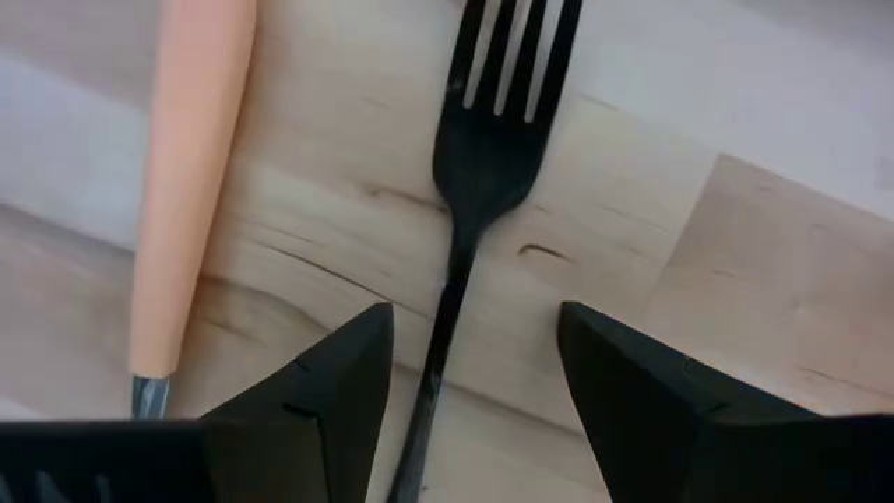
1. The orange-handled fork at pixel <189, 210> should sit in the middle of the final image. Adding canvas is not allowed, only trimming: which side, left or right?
right
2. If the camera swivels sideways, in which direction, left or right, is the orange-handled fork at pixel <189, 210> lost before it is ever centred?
right
